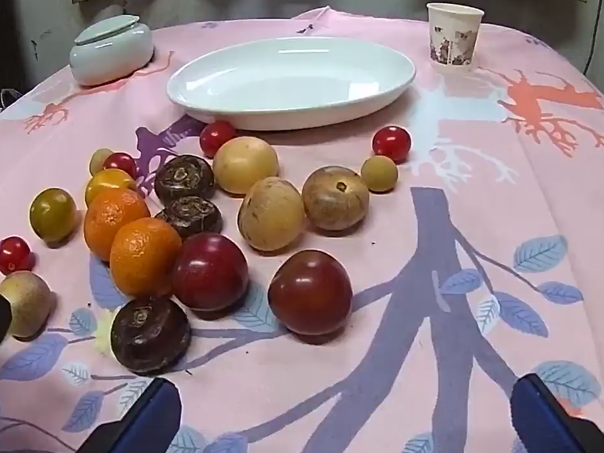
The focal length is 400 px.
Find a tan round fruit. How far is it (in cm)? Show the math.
Pixel: (272, 216)
Edge pixels: (246, 240), (296, 189)
Size in pixels = sqrt((296 - 246)^2 + (240 - 189)^2) = 71 px
True size ≈ 4.0 cm
Distance from the camera = focal length * true size / size in pixels = 400 * 4.0 / 71 = 22.5 cm
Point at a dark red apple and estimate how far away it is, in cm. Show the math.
Pixel: (210, 271)
Edge pixels: (210, 232), (210, 311)
Size in pixels = 311 - 232 = 79 px
True size ≈ 3.9 cm
Distance from the camera = focal length * true size / size in pixels = 400 * 3.9 / 79 = 19.7 cm
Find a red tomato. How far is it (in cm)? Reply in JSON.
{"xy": [390, 143], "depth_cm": 28.8}
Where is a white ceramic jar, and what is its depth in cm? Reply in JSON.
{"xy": [114, 46], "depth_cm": 43.1}
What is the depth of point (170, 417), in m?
0.098
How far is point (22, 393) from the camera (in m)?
0.153
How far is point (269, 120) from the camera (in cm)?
29.1
